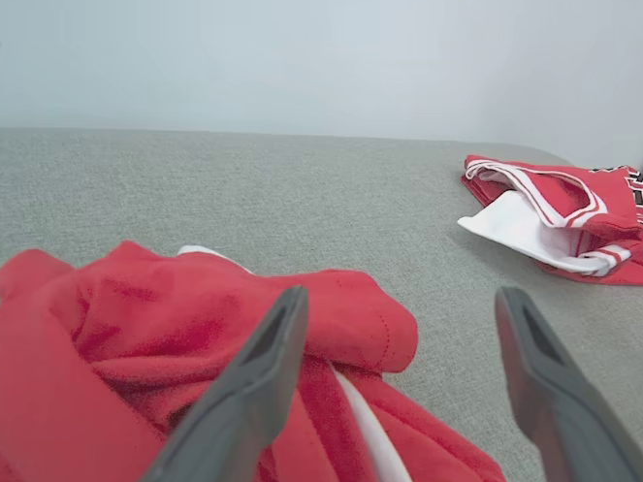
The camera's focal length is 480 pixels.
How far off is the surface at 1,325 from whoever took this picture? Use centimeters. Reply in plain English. It's 13.4 cm away.
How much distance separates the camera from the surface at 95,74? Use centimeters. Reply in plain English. Looks like 46.9 cm.
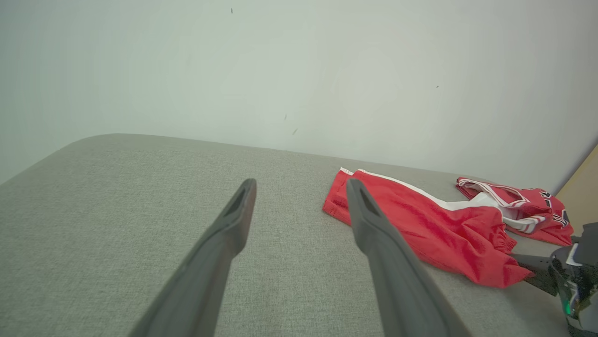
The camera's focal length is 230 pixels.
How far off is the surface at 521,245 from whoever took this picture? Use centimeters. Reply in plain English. It's 36.5 cm away.
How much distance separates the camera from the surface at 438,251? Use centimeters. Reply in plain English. Looks like 28.0 cm.
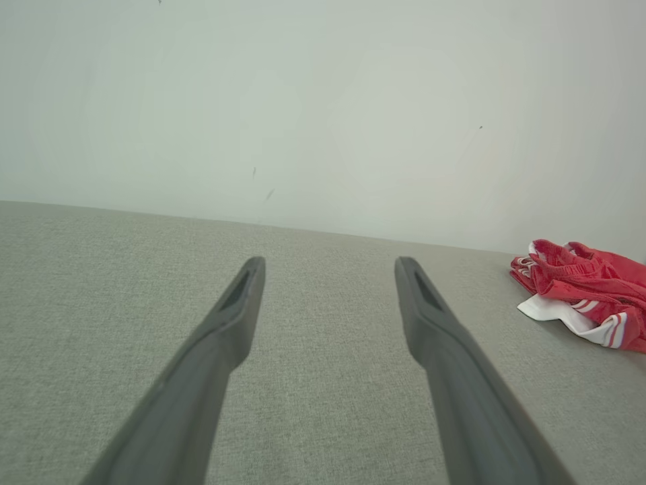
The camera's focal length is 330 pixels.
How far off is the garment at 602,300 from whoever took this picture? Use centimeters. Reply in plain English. It's 35.5 cm away.
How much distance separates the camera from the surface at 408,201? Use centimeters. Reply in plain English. Looks like 64.3 cm.
